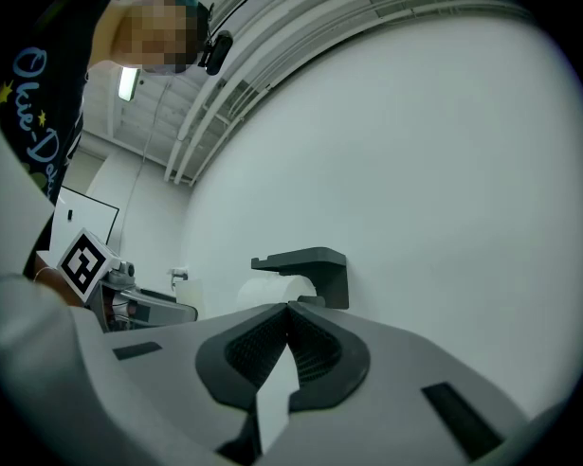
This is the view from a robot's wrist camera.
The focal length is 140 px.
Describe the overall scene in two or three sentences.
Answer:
A gripper with dark ribbed fingers points toward a white wall, where a dark grey holder is mounted with a white roll. On the left, a person in a black shirt with blue lettering leans into view near a black-and-white marker. Pipes and a lit ceiling lamp are visible overhead.
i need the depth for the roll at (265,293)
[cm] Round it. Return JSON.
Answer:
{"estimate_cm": 19}
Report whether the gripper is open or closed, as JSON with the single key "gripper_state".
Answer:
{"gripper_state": "closed"}
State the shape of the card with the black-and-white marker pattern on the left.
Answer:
Square, tilted at an angle
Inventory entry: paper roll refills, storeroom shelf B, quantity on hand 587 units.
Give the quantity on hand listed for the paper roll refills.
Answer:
The quantity on hand is 587 units.
